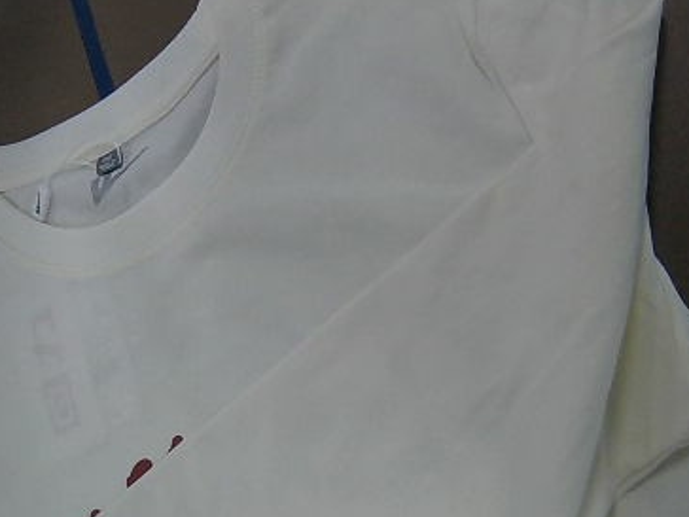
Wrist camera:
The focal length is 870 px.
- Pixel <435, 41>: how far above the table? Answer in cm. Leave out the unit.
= 0.0
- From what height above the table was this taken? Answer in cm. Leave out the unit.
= 34.5
